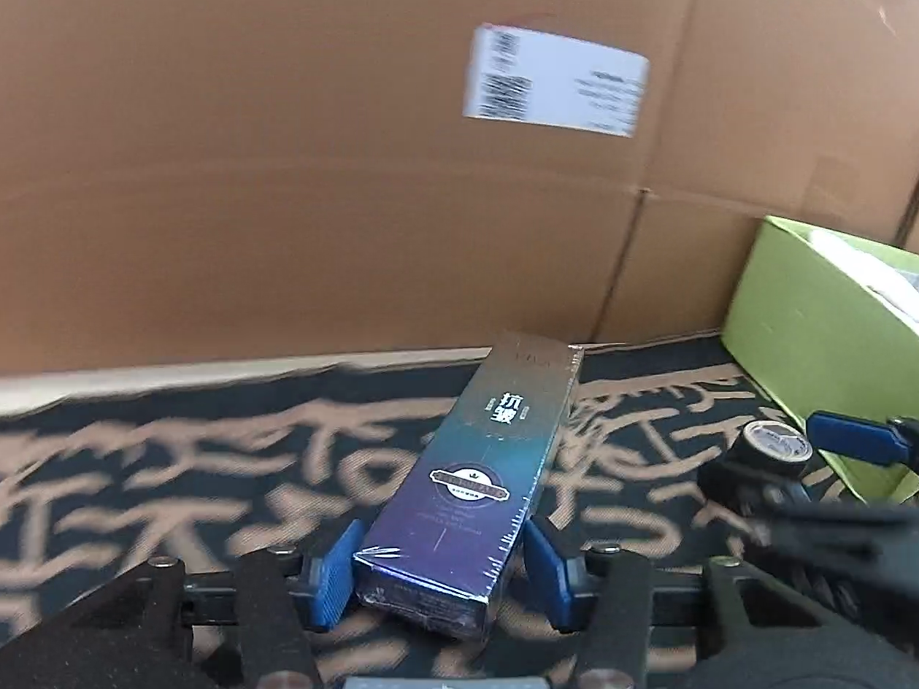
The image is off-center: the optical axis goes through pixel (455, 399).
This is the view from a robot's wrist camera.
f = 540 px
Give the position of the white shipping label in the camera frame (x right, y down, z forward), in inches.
(1.4, -5.1, 7.5)
